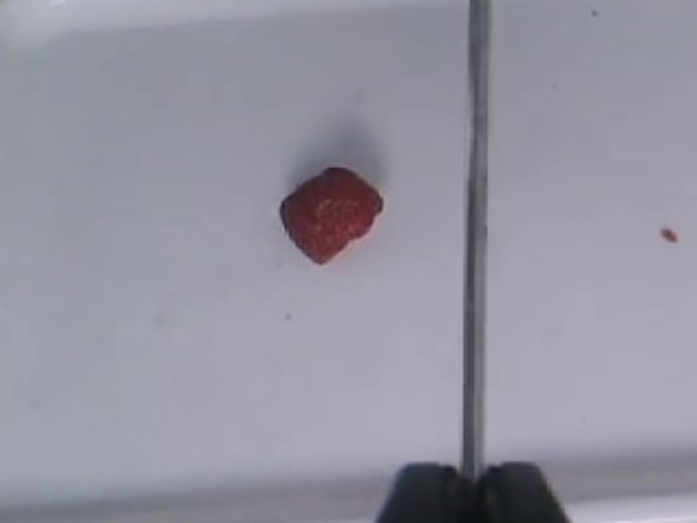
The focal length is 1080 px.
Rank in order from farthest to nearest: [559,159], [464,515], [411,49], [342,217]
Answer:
1. [411,49]
2. [559,159]
3. [342,217]
4. [464,515]

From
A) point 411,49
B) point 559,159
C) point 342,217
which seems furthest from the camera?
point 411,49

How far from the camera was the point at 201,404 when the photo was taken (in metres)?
0.29

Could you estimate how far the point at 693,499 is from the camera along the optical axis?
0.25 metres

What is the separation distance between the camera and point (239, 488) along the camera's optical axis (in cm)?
27.7

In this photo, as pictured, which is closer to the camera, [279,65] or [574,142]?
[574,142]

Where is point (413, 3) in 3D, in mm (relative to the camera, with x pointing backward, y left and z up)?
(-355, -21, 85)

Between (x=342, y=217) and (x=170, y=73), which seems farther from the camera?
(x=170, y=73)

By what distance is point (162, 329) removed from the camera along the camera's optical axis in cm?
30.3

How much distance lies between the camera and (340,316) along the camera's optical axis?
0.30 m

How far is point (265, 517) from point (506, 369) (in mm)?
71

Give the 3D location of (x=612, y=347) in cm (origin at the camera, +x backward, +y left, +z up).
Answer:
(-28.3, -7.0, -2.3)

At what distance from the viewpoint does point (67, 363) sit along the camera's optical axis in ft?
0.99

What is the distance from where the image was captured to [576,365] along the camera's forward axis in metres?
0.28

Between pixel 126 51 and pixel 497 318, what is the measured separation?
0.15 m

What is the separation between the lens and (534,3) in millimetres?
350

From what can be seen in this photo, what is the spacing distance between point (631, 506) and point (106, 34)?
22.4cm

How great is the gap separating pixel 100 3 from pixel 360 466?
18.2 cm

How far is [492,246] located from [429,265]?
1.9 centimetres

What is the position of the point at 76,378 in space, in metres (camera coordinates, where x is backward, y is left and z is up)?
(-0.299, 0.071, -0.031)

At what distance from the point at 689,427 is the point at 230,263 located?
13.3 cm

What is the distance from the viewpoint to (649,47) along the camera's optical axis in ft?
1.10

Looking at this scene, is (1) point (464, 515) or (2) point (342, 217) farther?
(2) point (342, 217)
